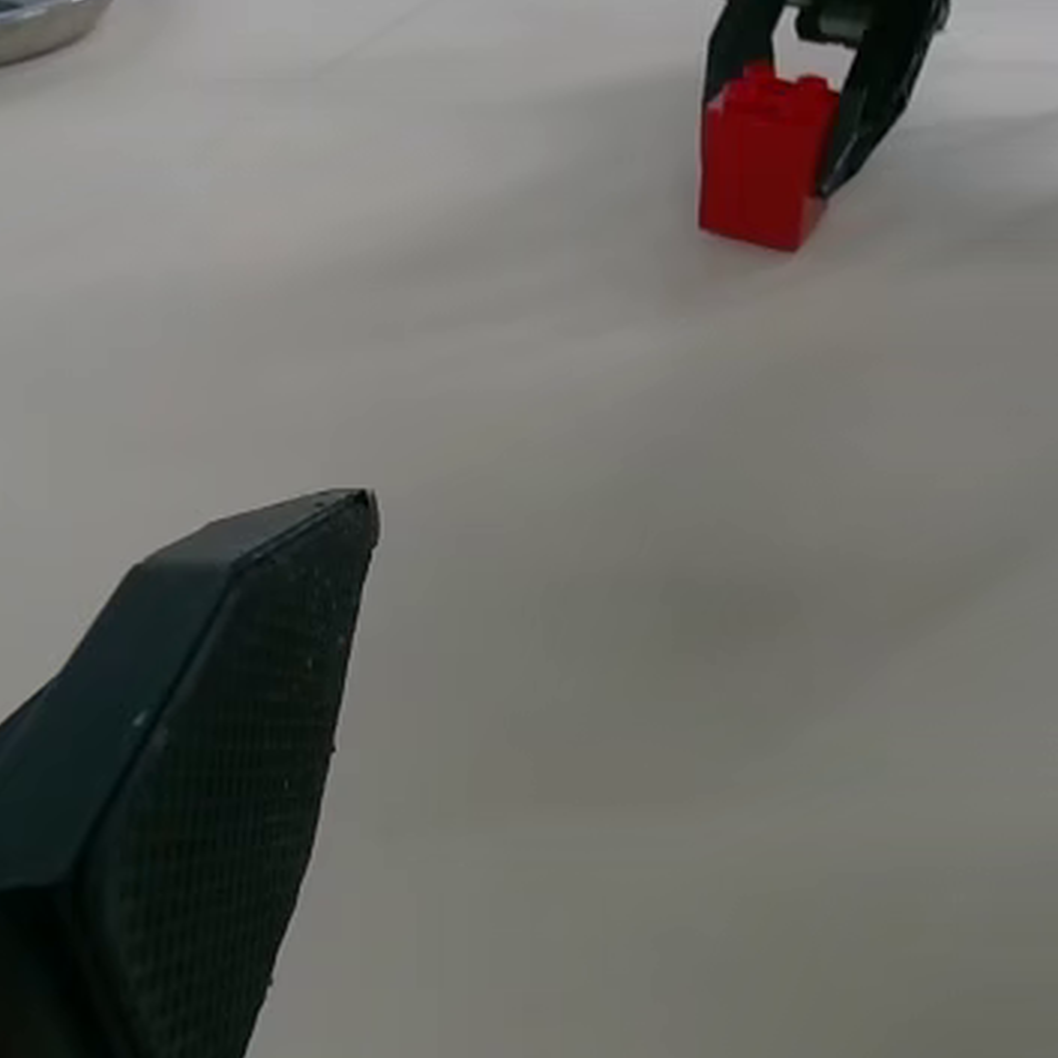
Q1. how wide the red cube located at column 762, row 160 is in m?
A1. 0.035 m

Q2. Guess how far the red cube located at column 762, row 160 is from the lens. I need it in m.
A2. 0.336 m

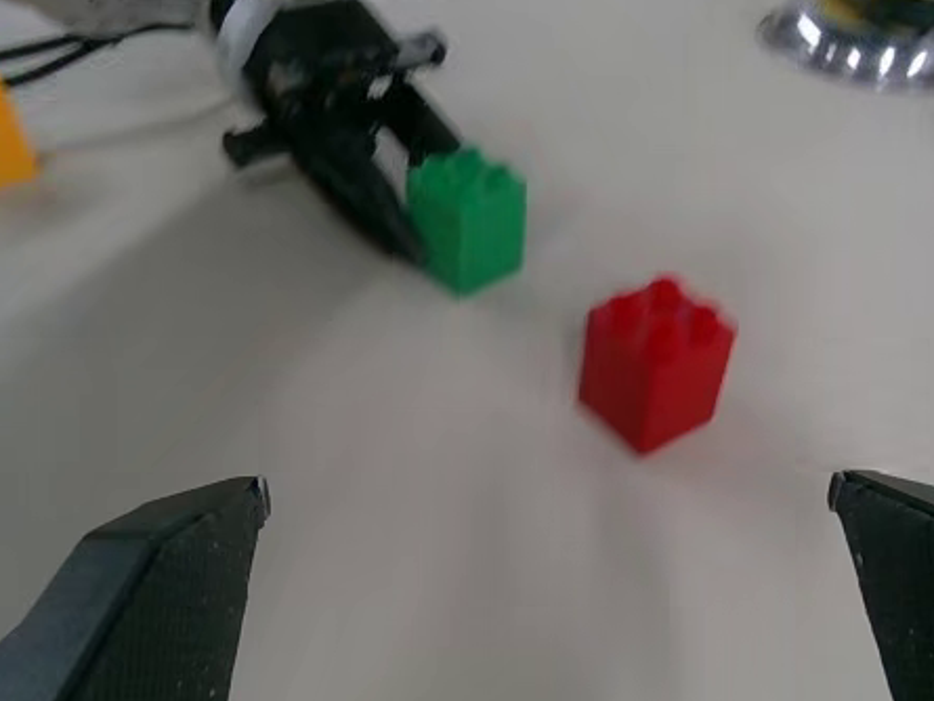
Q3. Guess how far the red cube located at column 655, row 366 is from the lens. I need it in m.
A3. 0.231 m

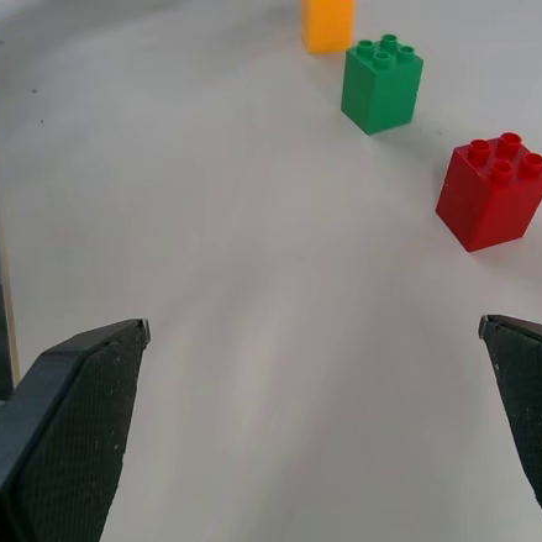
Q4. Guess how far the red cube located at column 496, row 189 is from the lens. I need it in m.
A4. 0.202 m

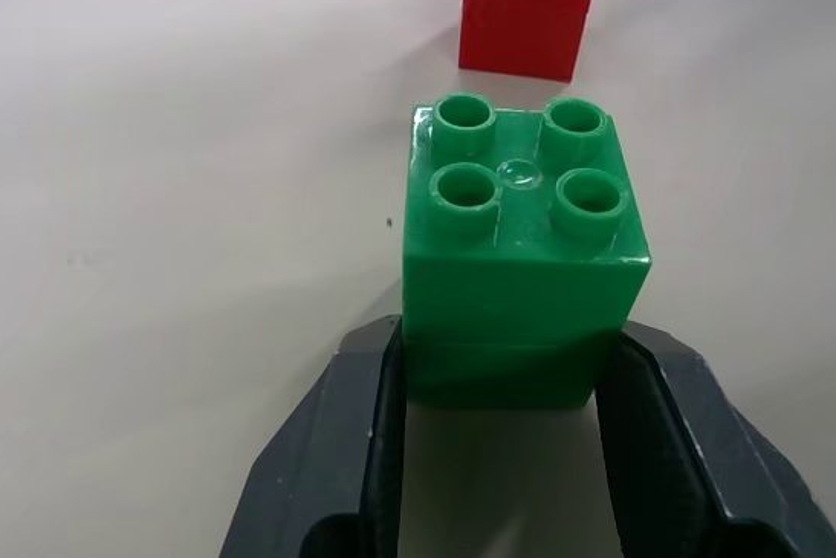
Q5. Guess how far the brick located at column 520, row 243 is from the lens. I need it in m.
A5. 0.080 m

